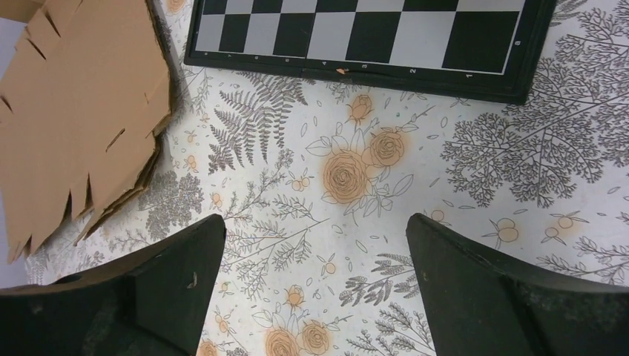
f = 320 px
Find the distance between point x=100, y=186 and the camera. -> Looks like 44.7 centimeters.
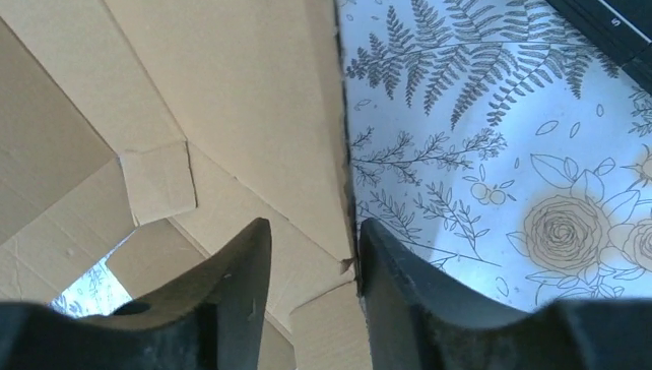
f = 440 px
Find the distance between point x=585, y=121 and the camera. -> Looks like 23.3 centimeters.
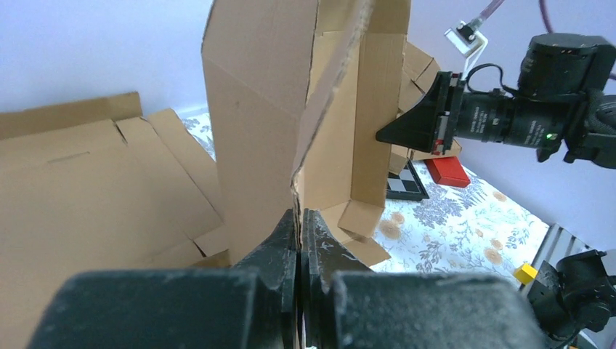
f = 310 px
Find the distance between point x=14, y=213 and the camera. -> Looks like 43.3 centimeters.
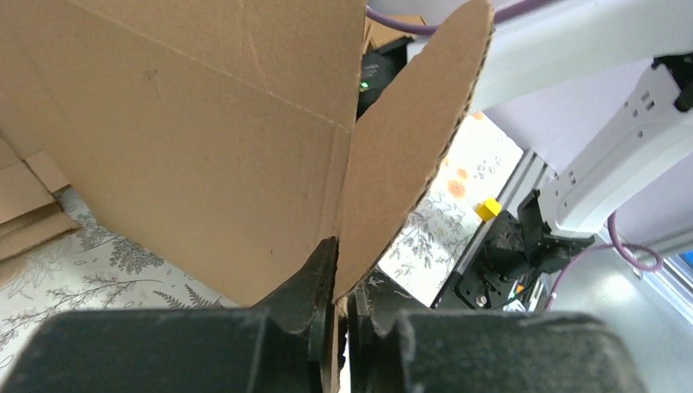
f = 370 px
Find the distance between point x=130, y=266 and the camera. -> Looks like 35.3 centimeters.
